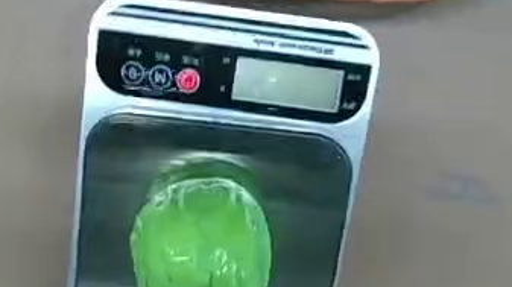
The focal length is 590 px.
Assuming the lens faces south, is the light display east or west of the round red button at pixel (x=187, y=81)? West.
If you average the pixel positions of the light display and the round red button at pixel (x=187, y=81), is the result to the right or left of the round red button at pixel (x=187, y=81)? Right.
